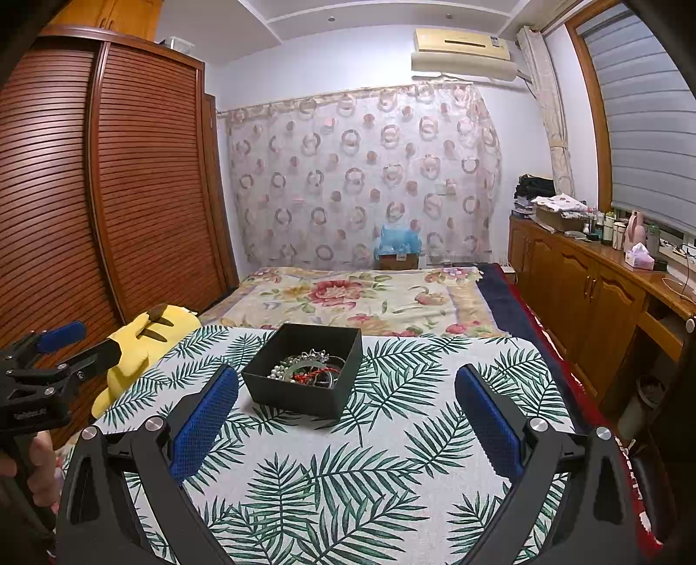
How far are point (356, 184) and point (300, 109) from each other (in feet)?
2.714

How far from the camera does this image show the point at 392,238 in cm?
213.6

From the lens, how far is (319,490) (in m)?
0.213

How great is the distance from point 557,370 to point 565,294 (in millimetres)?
868

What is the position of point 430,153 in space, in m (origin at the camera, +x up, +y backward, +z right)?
(1.113, -1.847, 0.665)

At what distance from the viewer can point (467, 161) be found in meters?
1.791

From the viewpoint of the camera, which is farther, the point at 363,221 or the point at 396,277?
the point at 363,221

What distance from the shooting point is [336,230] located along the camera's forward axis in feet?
7.293

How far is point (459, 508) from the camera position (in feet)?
0.565

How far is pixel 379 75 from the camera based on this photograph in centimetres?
163.9

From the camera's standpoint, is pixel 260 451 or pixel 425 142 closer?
pixel 260 451

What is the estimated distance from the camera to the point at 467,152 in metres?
1.767

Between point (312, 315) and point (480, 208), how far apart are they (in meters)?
1.664

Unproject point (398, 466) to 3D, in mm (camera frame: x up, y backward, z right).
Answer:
(-179, -232, 54)

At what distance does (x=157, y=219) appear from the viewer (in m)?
0.925

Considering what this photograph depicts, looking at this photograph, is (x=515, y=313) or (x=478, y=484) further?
(x=515, y=313)

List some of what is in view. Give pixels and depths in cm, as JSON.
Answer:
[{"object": "jewelry", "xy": [306, 370], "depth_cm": 36.5}]

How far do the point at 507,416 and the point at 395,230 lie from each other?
2175mm
